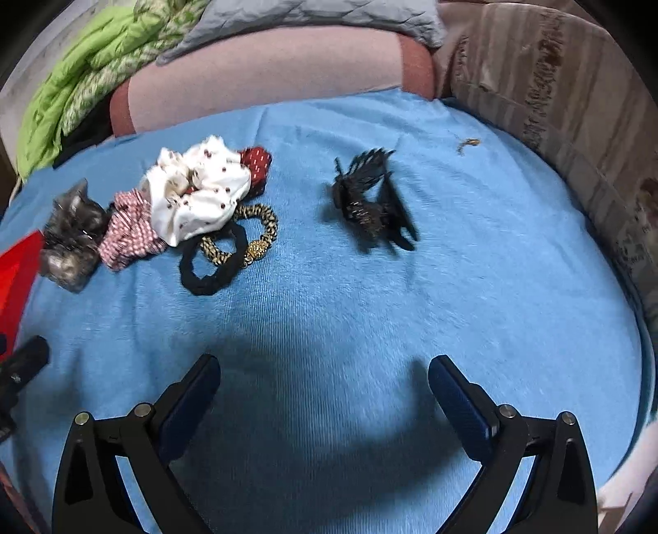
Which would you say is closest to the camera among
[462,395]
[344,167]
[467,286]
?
[462,395]

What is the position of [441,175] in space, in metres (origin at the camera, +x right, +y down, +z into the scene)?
(0.120, -0.112, 0.223)

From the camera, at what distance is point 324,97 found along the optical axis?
425 millimetres

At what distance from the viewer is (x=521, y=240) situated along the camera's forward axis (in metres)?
0.173

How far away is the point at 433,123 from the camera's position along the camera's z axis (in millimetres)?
315

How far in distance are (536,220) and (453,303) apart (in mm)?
172

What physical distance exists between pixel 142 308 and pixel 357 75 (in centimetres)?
55.4

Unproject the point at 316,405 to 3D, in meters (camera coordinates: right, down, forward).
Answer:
(-0.004, 0.059, 0.112)

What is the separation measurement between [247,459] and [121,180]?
14.85 inches

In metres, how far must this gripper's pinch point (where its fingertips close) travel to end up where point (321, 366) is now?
0.009

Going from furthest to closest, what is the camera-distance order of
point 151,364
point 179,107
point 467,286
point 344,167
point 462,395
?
point 179,107 → point 344,167 → point 467,286 → point 151,364 → point 462,395

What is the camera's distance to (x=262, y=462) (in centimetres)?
9.4

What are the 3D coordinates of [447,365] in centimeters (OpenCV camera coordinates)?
(5.1, 3.5, 9.3)

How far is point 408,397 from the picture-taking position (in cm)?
11.2

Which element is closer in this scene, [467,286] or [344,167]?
[467,286]

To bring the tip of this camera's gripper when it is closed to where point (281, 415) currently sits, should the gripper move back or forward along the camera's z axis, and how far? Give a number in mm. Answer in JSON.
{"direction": "back", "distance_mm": 21}

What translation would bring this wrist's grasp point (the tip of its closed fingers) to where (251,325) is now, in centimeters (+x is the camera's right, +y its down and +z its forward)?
(-4.2, -1.3, 0.8)

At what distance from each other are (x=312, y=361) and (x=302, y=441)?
41mm

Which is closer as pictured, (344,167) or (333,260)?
(333,260)

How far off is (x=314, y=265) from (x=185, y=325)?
0.091 m

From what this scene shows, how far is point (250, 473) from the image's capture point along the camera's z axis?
0.296 feet

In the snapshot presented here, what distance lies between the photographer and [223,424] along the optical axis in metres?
0.104

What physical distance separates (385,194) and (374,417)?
13.1cm

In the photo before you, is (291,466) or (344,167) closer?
(291,466)

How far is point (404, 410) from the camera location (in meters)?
0.108

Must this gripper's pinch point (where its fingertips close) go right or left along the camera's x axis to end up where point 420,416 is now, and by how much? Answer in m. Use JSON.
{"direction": "right", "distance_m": 0.046}

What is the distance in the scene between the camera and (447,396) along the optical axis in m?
0.087
